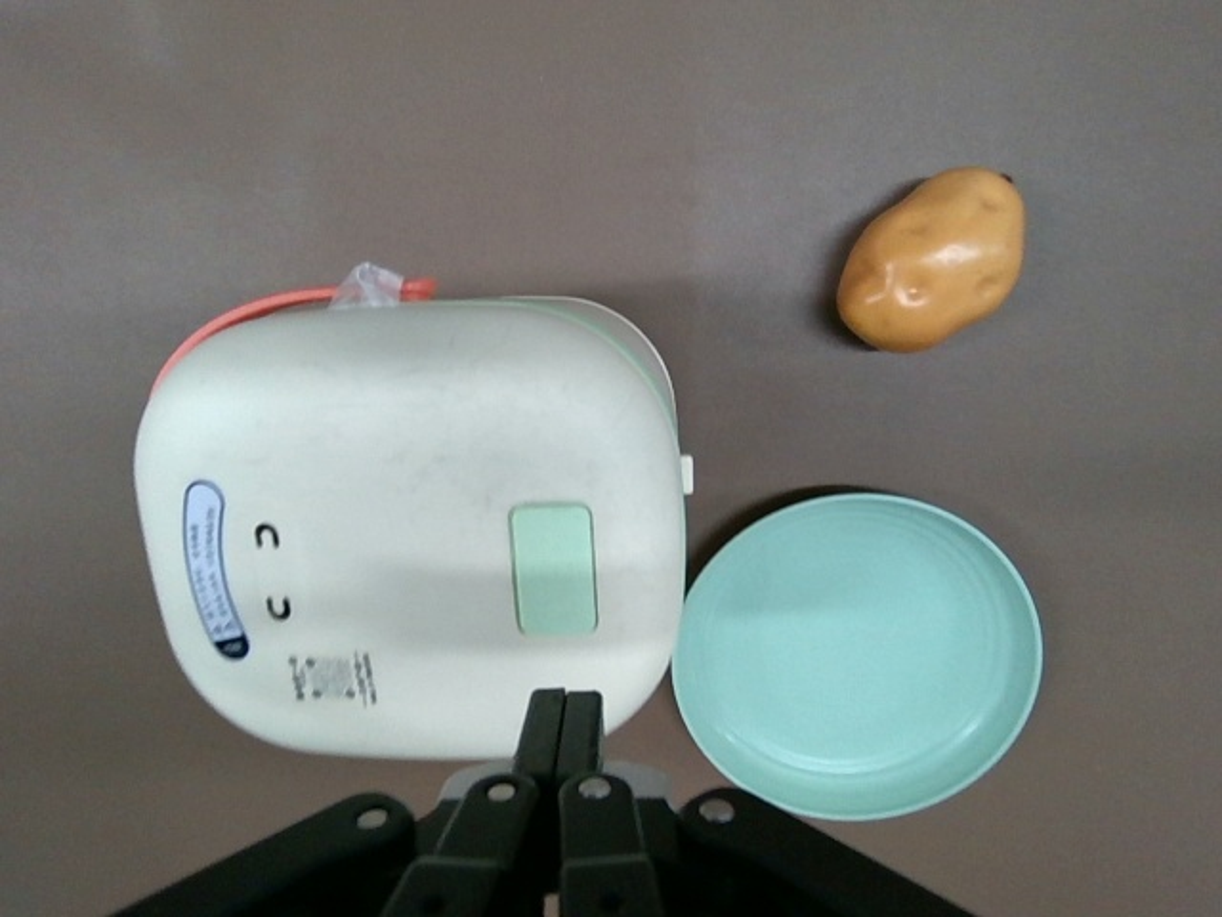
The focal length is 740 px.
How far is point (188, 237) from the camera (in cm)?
40.4
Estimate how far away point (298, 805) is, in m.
0.486
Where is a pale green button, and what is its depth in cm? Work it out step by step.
Position in the image: (554, 566)
Endpoints: (513, 572), (595, 567)
Span in the image = sqrt((595 - 513)^2 + (572 - 567)^2) = 82 px
Physical span: about 2.6 cm
Distance = focal length * physical span / span in the image = 740 * 2.6 / 82 = 23.5 cm
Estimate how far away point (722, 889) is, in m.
0.095
